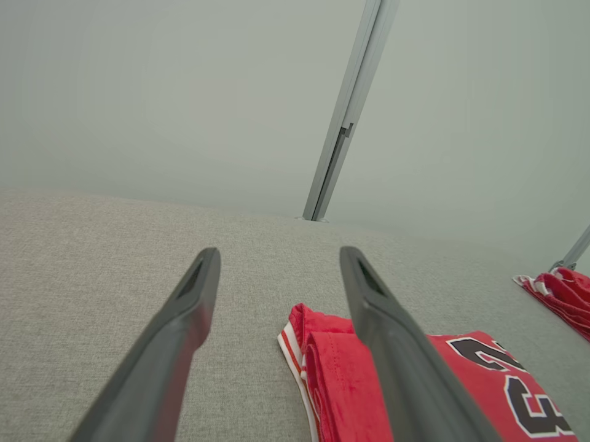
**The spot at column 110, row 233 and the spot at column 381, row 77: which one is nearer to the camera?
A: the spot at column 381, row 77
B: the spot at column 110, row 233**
B

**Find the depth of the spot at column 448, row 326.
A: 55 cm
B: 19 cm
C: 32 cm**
C

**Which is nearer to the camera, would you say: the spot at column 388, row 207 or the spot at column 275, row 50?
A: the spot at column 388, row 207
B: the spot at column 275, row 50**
B

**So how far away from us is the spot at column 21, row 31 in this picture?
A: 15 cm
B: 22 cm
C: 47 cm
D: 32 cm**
C

